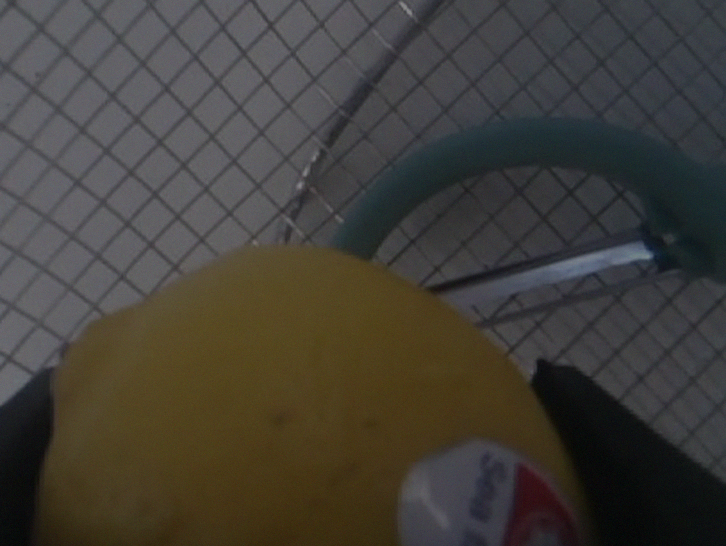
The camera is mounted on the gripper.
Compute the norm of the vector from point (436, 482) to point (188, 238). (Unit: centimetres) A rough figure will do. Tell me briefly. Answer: The Euclidean distance from point (436, 482) to point (188, 238) measures 9 centimetres.
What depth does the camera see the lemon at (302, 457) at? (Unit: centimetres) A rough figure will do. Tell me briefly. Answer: The lemon at (302, 457) is at a depth of 8 centimetres.
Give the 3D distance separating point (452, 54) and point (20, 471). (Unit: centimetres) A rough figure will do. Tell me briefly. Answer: The distance of point (452, 54) from point (20, 471) is about 11 centimetres.
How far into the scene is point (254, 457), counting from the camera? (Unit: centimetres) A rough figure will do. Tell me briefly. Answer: The camera's distance to point (254, 457) comes out to 8 centimetres.
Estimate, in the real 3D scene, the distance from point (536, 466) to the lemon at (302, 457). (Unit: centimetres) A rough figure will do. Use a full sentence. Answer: The straight-line distance between point (536, 466) and the lemon at (302, 457) is 2 centimetres.
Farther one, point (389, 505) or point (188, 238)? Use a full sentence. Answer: From the camera's viewpoint, the farther of point (389, 505) and point (188, 238) is point (188, 238).
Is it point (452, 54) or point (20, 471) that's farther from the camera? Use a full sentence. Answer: Measured from the camera, the farther of point (452, 54) and point (20, 471) is point (452, 54).
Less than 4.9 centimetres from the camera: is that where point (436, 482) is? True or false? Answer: false
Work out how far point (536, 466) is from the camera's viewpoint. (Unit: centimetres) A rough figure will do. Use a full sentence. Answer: In this image, the depth of point (536, 466) is roughly 9 centimetres.
